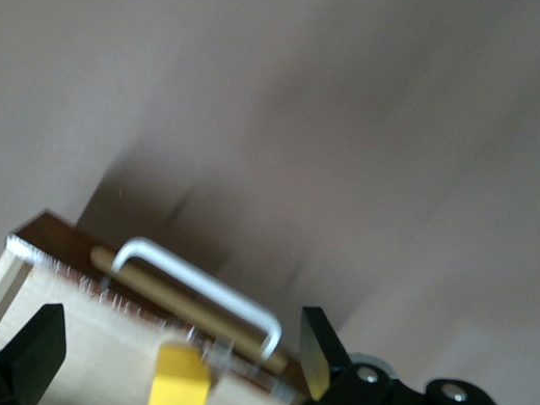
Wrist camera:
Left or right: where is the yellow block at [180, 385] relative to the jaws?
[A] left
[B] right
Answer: [A]
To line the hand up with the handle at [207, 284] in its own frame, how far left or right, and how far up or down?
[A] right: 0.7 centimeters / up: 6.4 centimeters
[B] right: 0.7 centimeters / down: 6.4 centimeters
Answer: [B]
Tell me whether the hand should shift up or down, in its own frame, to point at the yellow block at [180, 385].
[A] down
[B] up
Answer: [A]
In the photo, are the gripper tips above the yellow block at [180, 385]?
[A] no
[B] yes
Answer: [B]
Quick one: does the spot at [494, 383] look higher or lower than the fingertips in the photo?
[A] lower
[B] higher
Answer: [A]
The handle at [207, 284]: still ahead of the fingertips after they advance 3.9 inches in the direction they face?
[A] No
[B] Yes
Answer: [B]
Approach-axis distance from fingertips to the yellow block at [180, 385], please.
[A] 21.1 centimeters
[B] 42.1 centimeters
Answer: [A]
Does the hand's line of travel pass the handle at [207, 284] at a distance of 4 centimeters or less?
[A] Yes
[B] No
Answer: [B]
